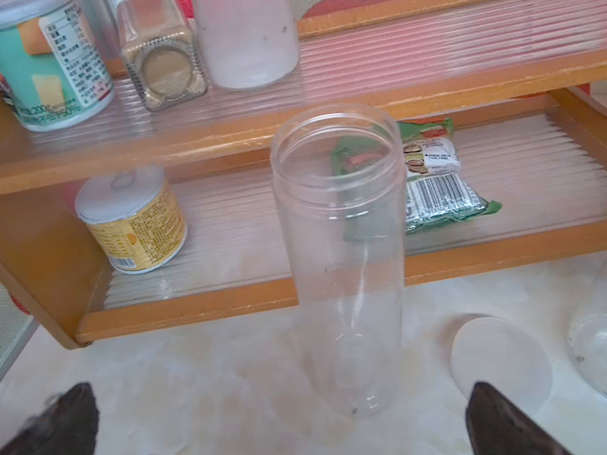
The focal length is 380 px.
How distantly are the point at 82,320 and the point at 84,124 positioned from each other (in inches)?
5.81

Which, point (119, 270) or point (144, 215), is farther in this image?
point (119, 270)

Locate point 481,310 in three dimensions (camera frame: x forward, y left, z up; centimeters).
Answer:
(28.7, -12.8, -5.5)

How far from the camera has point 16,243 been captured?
0.237 meters

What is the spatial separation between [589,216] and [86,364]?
0.421 metres

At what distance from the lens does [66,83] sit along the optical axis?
216mm

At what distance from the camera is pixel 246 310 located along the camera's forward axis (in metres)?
0.286

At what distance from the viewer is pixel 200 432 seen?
0.833 ft

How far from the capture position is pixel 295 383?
268mm

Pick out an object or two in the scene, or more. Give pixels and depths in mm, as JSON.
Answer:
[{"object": "frosted lid", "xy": [502, 364], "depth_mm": 260}, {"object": "wooden rack", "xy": [160, 152], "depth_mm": 190}, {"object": "green printed packet", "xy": [440, 183], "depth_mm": 309}, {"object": "tall narrow jar", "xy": [337, 258], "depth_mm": 155}, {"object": "marbled tabletop", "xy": [217, 440], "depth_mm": 250}]

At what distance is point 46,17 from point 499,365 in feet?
1.110

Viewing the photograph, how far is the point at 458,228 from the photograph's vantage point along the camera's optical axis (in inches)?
12.74

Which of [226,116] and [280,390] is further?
[280,390]

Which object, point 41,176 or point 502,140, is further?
point 502,140

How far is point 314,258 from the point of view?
158 mm

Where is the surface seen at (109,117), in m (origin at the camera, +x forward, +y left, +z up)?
(0.233, 0.126, 0.067)

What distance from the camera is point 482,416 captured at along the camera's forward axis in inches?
3.80

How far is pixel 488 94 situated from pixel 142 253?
0.895 ft
